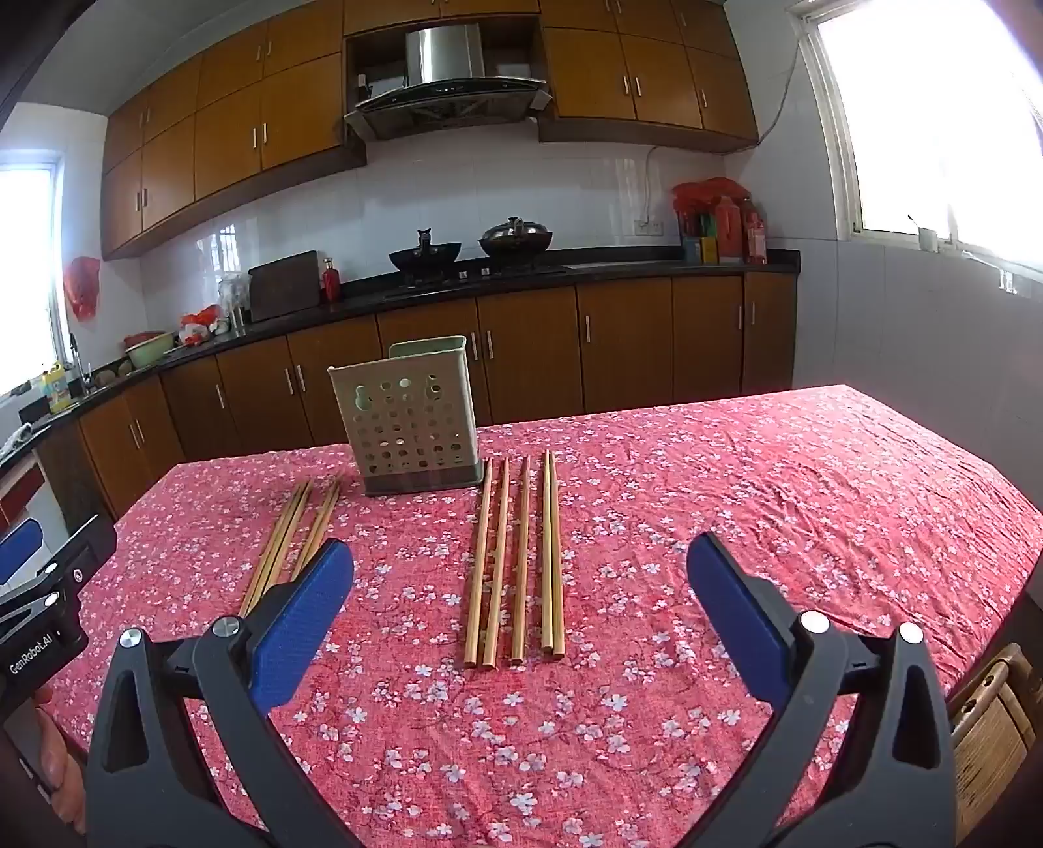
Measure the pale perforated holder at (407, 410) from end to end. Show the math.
Physical span ~ 15.5 cm
Edge pixels: (395, 344), (414, 491)
Apparent span = sqrt((414 - 395)**2 + (491 - 344)**2) = 148 px
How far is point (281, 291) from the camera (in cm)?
171.9
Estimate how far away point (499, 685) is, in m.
0.197
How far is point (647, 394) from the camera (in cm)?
167.0
